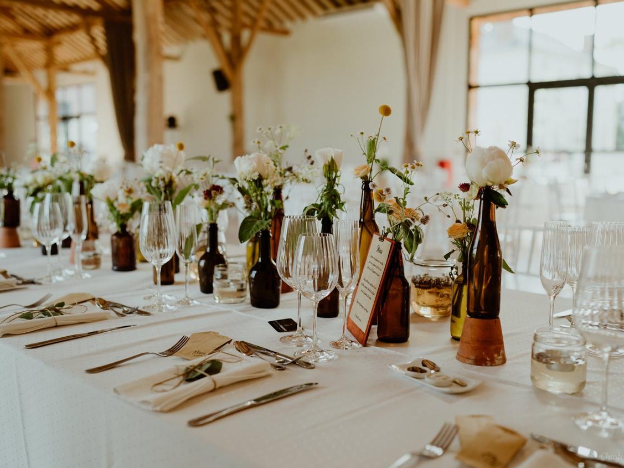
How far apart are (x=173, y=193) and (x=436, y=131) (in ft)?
24.6

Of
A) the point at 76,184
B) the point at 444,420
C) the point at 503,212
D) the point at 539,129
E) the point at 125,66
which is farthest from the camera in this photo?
the point at 125,66

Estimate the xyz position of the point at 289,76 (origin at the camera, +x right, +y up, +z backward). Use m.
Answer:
(-0.40, 2.88, -11.09)

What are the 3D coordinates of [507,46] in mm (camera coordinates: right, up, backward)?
(2809, 2698, -8667)

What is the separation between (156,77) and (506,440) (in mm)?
6866

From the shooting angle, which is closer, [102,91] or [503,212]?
[503,212]

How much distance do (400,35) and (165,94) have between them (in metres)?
7.01

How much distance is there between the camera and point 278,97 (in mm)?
11321

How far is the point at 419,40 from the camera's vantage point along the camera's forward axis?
7.40 m

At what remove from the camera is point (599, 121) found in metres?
8.11

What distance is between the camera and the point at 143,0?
685cm

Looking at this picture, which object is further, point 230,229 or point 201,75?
point 201,75

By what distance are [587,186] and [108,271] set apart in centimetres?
651

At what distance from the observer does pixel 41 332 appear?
1.35 meters

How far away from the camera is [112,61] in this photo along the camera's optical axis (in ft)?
34.1

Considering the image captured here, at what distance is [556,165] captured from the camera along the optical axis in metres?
8.48

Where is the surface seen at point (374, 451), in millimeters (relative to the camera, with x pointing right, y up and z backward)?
(83, -290, -808)

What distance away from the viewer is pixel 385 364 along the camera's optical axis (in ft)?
3.80

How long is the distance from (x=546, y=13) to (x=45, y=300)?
27.6 feet

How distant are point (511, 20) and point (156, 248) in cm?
831

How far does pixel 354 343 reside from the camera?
1.28m

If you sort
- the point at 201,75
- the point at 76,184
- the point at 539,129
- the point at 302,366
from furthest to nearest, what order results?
the point at 201,75 > the point at 539,129 > the point at 76,184 > the point at 302,366

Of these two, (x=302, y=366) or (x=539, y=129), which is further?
(x=539, y=129)
